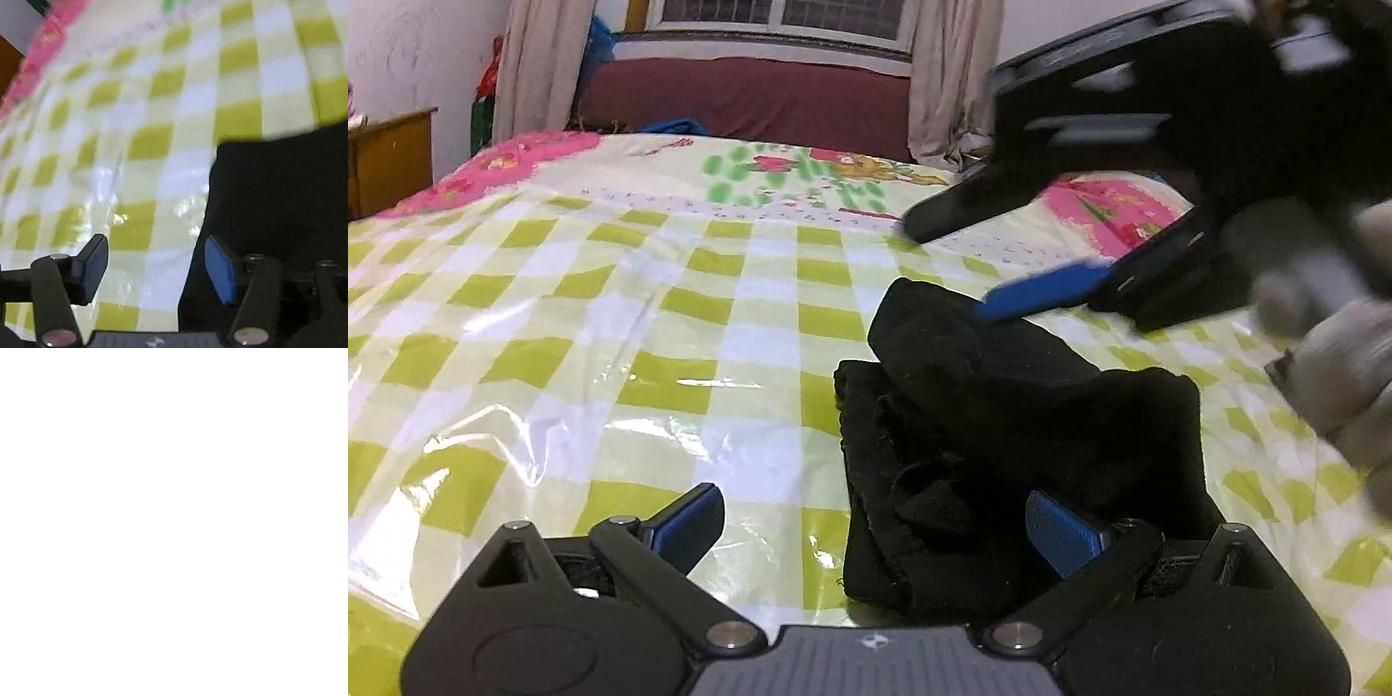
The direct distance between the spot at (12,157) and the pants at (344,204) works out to 0.621 m.
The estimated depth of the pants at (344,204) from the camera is 0.200 m.
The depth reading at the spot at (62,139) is 0.517 m.
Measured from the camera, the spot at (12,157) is 0.623 m away.
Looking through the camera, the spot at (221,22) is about 0.467 m away.
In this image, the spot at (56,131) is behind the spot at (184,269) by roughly 0.256 m.
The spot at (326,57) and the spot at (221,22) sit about 0.203 m from each other.
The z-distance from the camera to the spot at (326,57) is 0.322 m.
